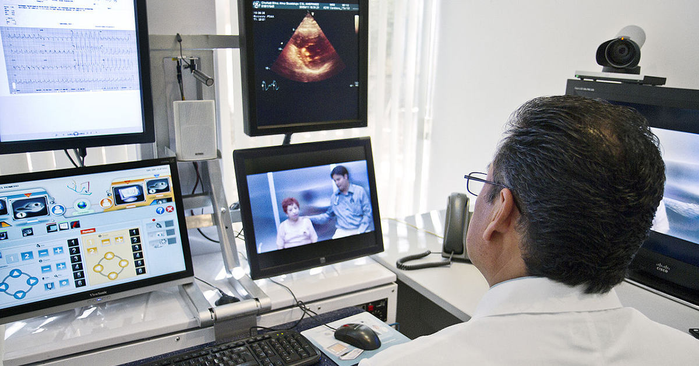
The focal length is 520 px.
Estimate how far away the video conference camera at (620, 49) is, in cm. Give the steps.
Endpoints: (595, 53), (641, 53)
Actual size ≈ 15.6 cm
Size in pixels = 641 − 595 = 46 px
Depth = focal length × actual size / size in pixels = 520 × 15.6 / 46 = 176.3 cm
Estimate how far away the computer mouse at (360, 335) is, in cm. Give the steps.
Endpoints: (336, 328), (380, 346)
Actual size ≈ 12.3 cm
Size in pixels = √((380 − 336)² + (346 − 328)²) = 48 px
Depth = focal length × actual size / size in pixels = 520 × 12.3 / 48 = 133.2 cm
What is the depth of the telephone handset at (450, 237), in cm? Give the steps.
Endpoints: (449, 195), (449, 265)
Actual size ≈ 23.8 cm
Size in pixels = 265 − 195 = 70 px
Depth = focal length × actual size / size in pixels = 520 × 23.8 / 70 = 176.8 cm
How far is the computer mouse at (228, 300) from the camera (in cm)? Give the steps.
Endpoints: (214, 303), (239, 298)
Actual size ≈ 6.8 cm
Size in pixels = √((239 − 214)² + (303 − 298)²) = 25 px
Depth = focal length × actual size / size in pixels = 520 × 6.8 / 25 = 141.4 cm
